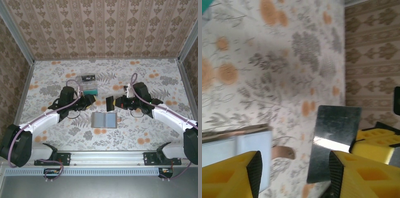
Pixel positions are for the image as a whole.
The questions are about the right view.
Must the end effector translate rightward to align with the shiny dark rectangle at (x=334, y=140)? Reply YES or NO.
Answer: YES
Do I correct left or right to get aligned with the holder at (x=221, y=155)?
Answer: left
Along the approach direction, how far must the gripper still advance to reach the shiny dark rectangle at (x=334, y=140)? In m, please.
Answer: 0.060m
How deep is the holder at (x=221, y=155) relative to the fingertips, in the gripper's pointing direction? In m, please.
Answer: 0.074m
